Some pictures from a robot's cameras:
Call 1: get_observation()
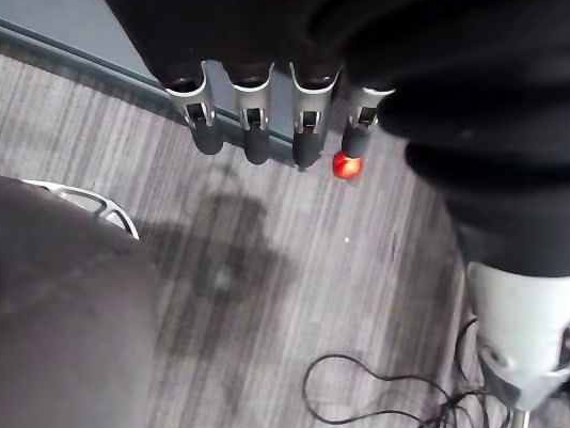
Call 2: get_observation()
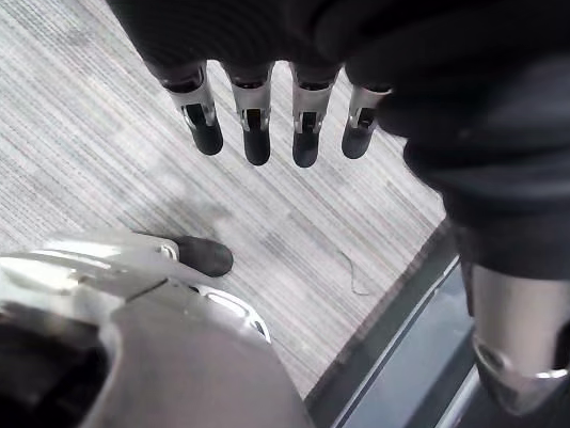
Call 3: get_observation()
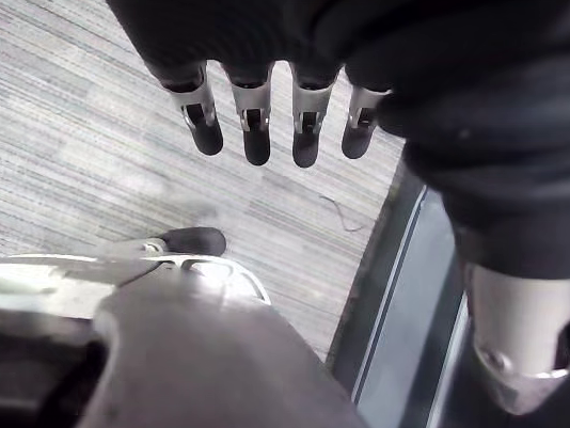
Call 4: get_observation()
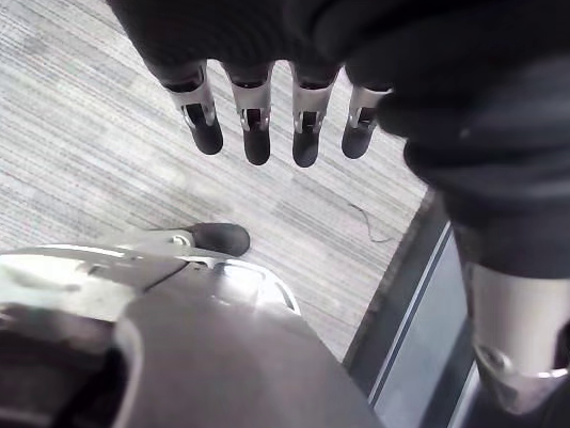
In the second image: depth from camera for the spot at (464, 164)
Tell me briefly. The spot at (464, 164) is at a depth of 0.060 meters.
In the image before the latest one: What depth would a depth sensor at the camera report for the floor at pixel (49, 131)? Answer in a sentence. Relative to the camera, the floor at pixel (49, 131) sits at a depth of 0.523 meters.
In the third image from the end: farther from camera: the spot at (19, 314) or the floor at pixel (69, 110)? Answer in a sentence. Of the two, the spot at (19, 314) and the floor at pixel (69, 110), the farther is the floor at pixel (69, 110).
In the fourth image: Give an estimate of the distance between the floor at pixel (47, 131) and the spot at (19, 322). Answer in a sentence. The real-world distance between the floor at pixel (47, 131) and the spot at (19, 322) is approximately 0.563 meters.
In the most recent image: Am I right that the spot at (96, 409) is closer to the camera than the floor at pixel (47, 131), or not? yes
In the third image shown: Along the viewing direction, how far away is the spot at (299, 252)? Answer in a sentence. In camera coordinates, the spot at (299, 252) has a depth of 0.620 meters.
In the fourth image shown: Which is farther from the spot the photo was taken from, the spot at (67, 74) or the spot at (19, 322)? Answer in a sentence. Between the spot at (67, 74) and the spot at (19, 322), the greater distance from the camera belongs to the spot at (67, 74).
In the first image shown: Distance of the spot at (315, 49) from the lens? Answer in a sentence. By my estimate, the spot at (315, 49) is 0.080 meters from the camera.
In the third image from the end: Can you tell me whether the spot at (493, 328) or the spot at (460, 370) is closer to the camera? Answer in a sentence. When the spot at (493, 328) and the spot at (460, 370) are compared by distance to the camera, the closer is the spot at (493, 328).
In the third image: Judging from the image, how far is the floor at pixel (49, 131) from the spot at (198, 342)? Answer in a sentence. The vector from the floor at pixel (49, 131) to the spot at (198, 342) has a length of 0.568 meters.
